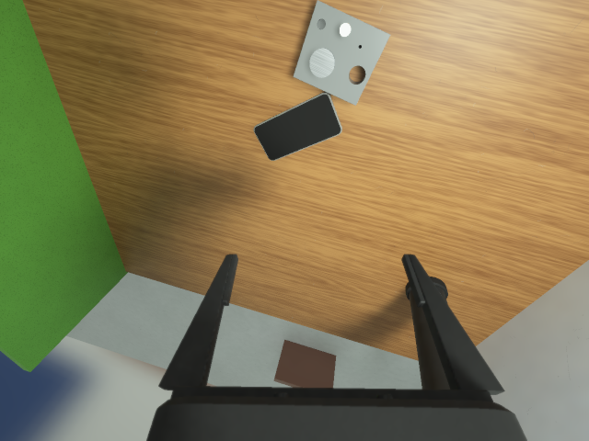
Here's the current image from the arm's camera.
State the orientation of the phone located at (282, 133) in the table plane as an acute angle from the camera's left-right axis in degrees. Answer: 27
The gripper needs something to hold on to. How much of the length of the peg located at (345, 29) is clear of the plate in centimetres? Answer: 1
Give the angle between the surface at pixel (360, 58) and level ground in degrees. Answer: 0
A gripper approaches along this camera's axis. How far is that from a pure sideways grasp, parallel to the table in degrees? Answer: 51
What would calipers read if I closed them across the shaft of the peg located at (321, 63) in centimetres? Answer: 4
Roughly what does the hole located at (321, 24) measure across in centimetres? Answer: 1
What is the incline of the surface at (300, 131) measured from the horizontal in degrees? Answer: 0
